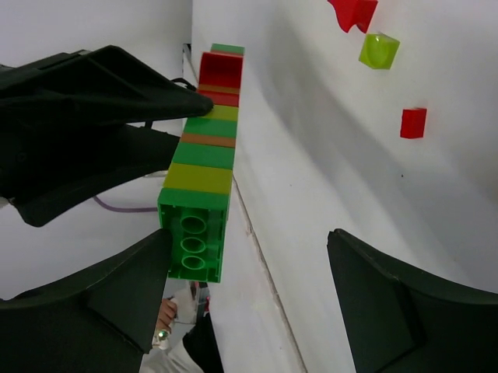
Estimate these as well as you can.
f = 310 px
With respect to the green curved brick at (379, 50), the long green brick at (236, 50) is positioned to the left in the frame.
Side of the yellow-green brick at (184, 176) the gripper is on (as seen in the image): right
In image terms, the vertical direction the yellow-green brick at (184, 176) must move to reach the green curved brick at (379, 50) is up.
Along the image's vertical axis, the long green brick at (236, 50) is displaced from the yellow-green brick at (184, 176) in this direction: up.
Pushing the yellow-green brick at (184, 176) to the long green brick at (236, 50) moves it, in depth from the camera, farther
